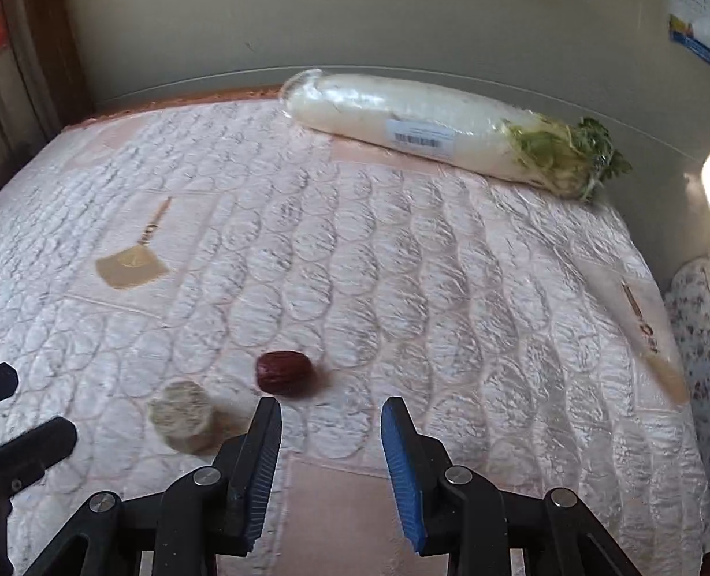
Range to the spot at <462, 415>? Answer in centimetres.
~15.9 cm.
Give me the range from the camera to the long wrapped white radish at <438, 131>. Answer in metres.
~0.270 m.
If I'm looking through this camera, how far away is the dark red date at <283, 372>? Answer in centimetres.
~15.7 cm.
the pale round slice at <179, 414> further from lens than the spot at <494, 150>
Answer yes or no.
No.
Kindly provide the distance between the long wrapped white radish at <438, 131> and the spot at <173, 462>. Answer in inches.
~11.6 in.
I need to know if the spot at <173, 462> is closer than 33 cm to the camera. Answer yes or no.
Yes.
